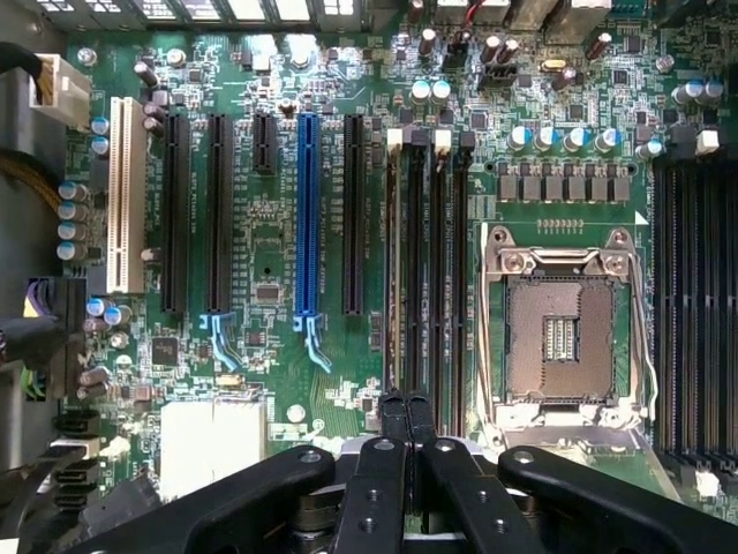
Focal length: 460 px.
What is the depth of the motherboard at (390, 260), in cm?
21.2
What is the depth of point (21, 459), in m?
0.197
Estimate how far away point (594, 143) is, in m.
0.210
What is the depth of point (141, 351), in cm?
20.9
